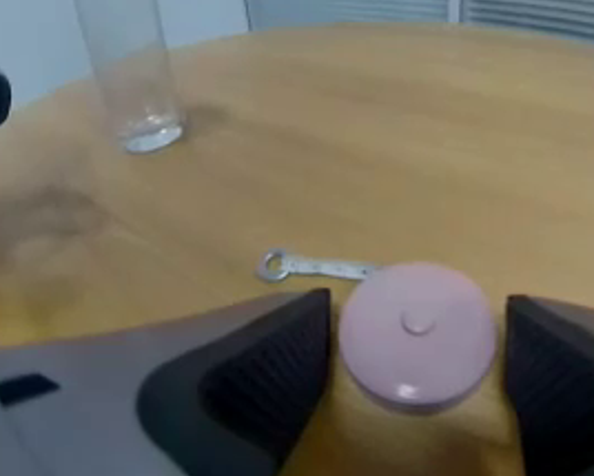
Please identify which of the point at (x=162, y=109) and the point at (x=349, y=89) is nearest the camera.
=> The point at (x=162, y=109).
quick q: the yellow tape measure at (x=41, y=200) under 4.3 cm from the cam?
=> I can't spot any yellow tape measure.
